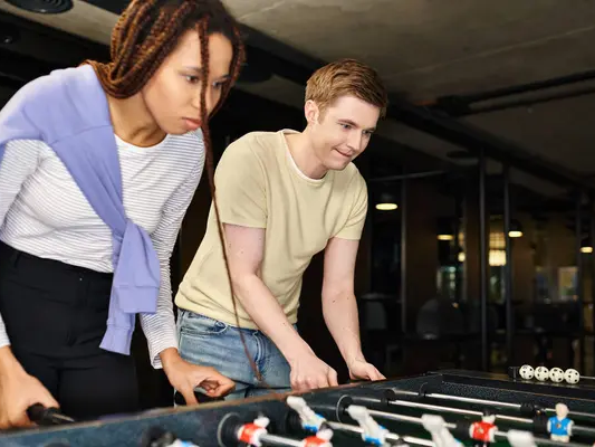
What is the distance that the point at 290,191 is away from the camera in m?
2.03

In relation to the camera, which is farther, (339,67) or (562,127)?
(562,127)

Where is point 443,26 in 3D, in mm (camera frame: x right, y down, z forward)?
(686, -924, 3362)

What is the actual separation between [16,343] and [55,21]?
5.58 ft

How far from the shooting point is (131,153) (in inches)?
63.3

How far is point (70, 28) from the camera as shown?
9.19ft

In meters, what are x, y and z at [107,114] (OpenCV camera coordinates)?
(-0.42, -0.24, 1.58)

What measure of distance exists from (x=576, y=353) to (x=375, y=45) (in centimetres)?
305

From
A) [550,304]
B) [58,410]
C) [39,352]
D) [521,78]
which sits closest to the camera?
[58,410]

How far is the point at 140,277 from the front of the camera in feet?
5.38

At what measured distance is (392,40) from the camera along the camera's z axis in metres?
3.54

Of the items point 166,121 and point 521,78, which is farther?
point 521,78

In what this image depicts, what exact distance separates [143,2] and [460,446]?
1.14 meters

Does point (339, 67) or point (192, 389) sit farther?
point (339, 67)

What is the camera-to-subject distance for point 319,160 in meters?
2.06

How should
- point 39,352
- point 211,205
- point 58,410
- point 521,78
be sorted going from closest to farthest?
point 58,410
point 39,352
point 211,205
point 521,78

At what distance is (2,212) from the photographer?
142 centimetres

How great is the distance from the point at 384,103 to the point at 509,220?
332 cm

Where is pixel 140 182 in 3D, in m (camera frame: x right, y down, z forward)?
(-0.36, -0.09, 1.64)

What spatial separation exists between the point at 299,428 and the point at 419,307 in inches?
148

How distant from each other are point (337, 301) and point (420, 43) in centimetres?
197

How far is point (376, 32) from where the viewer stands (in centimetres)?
343

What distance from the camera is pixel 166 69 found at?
1.57 m
